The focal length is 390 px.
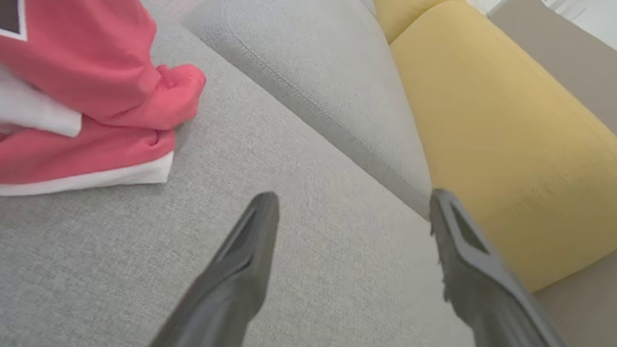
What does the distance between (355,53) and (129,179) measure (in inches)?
28.58

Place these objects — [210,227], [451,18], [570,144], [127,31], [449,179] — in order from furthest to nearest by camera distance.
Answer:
1. [451,18]
2. [449,179]
3. [570,144]
4. [210,227]
5. [127,31]

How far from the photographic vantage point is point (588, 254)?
74.9cm

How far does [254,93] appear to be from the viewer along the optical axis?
0.443 m

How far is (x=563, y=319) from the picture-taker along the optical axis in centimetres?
78.9

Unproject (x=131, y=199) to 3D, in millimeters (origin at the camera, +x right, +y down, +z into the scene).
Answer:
(-102, 15, 238)

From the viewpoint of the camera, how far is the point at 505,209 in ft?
2.354

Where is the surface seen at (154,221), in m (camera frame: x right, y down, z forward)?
(-0.090, 0.028, 0.239)

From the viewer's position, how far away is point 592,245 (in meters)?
0.729

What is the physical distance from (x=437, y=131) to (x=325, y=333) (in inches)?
32.36

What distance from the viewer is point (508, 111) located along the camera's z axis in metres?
0.831

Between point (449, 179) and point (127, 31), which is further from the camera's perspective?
point (449, 179)

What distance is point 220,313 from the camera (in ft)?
0.240

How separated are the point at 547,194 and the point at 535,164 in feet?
0.201

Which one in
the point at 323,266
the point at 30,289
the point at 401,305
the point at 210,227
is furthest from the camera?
the point at 401,305

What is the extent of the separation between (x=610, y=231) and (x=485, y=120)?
0.348 meters

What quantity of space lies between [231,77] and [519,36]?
1.491m

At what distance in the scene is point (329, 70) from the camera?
0.701 metres

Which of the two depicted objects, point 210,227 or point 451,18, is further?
point 451,18

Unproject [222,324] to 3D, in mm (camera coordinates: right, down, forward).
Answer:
(-15, 27, 72)

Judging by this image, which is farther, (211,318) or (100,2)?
(100,2)

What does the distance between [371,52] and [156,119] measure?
839 millimetres

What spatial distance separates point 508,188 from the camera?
28.29 inches
